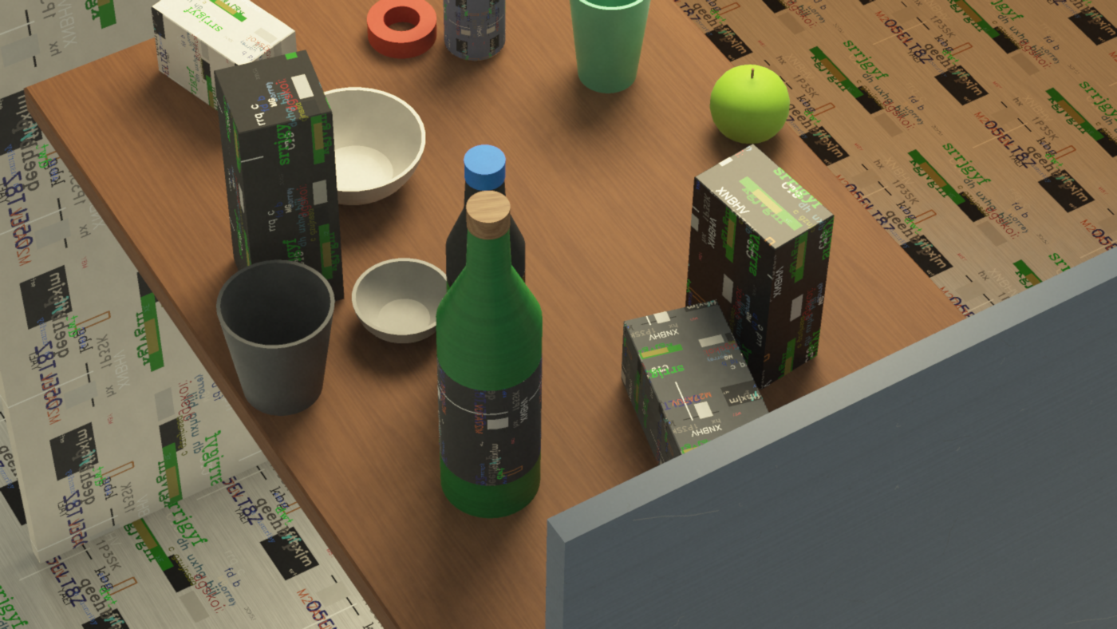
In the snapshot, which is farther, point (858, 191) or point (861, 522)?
point (858, 191)

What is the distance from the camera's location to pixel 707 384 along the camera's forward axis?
2.173 metres

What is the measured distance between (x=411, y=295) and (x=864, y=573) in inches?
21.56

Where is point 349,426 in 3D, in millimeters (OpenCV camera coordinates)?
(-161, 86, 2231)

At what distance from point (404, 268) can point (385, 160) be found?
0.141 m

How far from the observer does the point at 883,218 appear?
3.658 metres

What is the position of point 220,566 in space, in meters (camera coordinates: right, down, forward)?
(-0.384, 0.286, 3.288)

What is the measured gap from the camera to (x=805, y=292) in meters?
2.207

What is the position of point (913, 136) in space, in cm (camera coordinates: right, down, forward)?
(46.0, -23.0, 375.3)

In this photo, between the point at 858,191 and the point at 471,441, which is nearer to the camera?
the point at 471,441

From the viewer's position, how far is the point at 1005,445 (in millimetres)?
1894

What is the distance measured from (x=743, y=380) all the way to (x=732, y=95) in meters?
0.319

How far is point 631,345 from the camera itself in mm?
2207

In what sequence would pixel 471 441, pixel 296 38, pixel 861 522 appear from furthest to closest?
pixel 296 38
pixel 471 441
pixel 861 522

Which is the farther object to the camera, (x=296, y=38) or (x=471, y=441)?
(x=296, y=38)

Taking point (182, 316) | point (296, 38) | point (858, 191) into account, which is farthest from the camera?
point (858, 191)

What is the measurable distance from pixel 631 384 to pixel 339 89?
0.381 m

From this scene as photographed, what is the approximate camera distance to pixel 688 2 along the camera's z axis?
154.17 inches

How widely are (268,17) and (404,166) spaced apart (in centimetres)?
17.3

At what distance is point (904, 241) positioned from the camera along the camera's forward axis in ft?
11.916

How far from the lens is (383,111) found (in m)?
2.415

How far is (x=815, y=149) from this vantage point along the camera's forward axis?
3736 millimetres

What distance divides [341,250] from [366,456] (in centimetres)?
17.2
